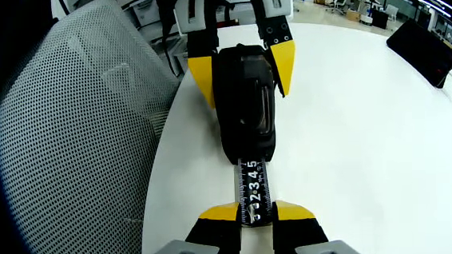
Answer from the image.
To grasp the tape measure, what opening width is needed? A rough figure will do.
0.02 meters.
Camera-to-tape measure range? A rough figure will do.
0.12 meters.
